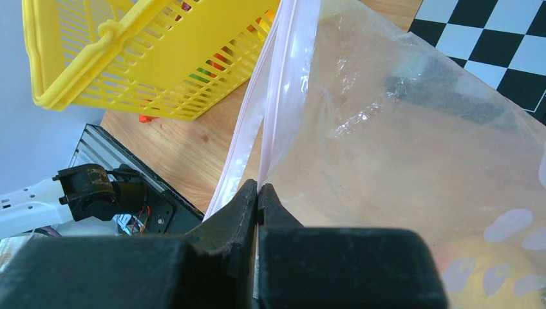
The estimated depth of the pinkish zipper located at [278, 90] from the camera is 12.8 cm.
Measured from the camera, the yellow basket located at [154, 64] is 33.2 cm away.
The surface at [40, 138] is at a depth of 65.0 cm.
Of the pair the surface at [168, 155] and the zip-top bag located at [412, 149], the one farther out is the surface at [168, 155].
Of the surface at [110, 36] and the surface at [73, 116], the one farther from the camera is the surface at [73, 116].
